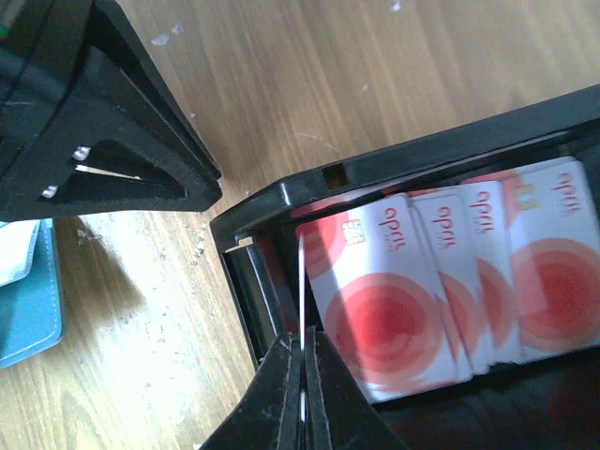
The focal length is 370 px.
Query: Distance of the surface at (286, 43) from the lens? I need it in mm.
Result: 188 mm
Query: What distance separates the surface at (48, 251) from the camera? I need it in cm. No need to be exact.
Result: 18 cm
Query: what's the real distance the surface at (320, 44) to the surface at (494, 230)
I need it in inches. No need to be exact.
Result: 5 in
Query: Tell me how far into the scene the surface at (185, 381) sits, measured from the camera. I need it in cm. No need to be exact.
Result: 19 cm
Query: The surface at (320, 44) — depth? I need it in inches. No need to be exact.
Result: 7 in
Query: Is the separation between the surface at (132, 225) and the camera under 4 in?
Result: No
